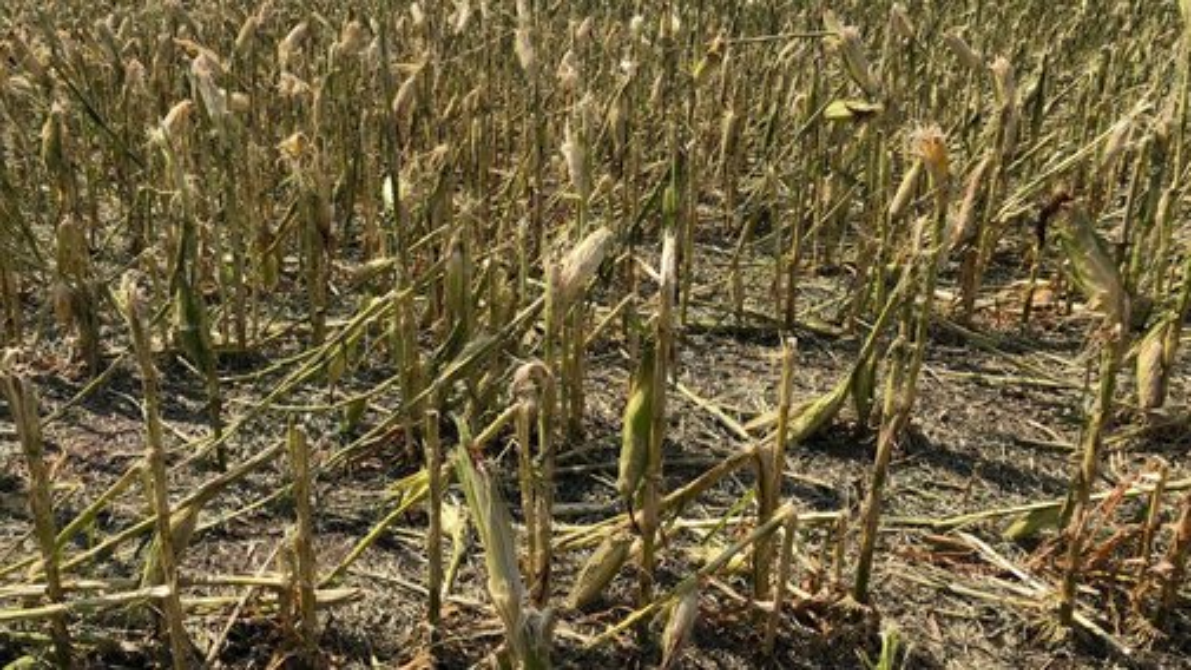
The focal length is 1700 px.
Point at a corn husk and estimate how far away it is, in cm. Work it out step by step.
Pixel: (494, 541)
Endpoints: (465, 449), (517, 628)
Span in pixels = √((517 − 465)² + (628 − 449)²) = 186 px
Real span ≈ 25.0 cm
Distance = focal length × real span / span in pixels = 1700 × 25.0 / 186 = 228.5 cm
